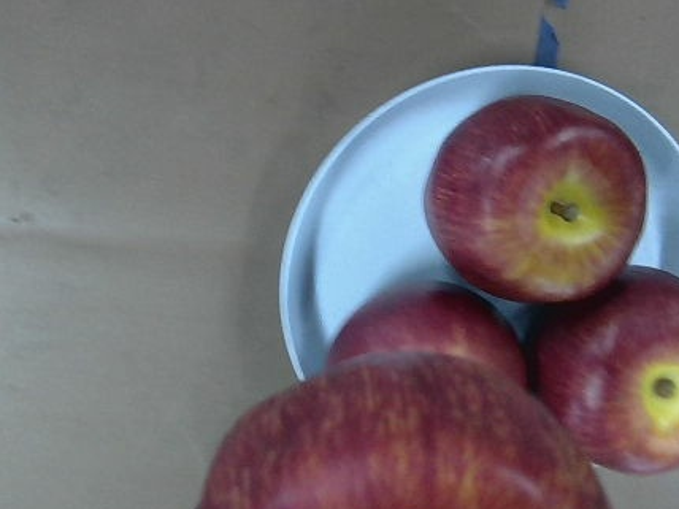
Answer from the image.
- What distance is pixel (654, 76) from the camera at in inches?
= 12.3
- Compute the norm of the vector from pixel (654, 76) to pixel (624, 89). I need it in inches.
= 0.5
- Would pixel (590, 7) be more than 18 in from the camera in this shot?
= no
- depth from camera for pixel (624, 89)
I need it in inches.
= 12.3
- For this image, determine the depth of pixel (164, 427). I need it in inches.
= 13.0
